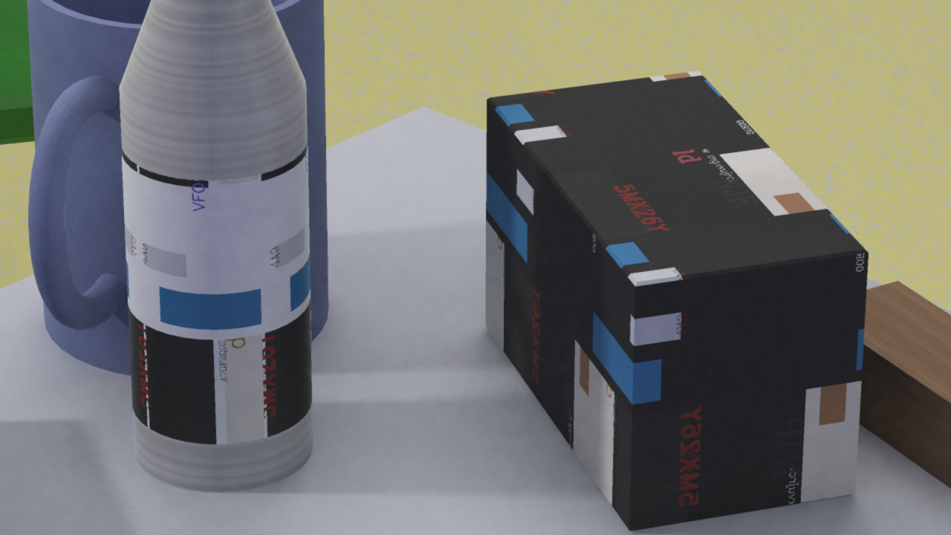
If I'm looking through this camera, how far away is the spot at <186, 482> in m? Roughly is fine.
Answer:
Approximately 1.02 meters.
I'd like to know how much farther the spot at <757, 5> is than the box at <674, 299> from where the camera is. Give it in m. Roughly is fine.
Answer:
It's 2.45 meters farther away.
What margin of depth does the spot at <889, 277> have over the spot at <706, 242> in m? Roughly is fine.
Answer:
1.94 meters behind.
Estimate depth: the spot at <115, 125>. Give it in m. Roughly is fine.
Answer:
Roughly 1.04 meters from the viewpoint.
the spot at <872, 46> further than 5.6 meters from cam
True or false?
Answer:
False.
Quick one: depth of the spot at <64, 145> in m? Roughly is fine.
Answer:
Estimated at 1.02 meters.
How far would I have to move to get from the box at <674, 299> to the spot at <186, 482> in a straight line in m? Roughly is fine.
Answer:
approx 0.15 meters
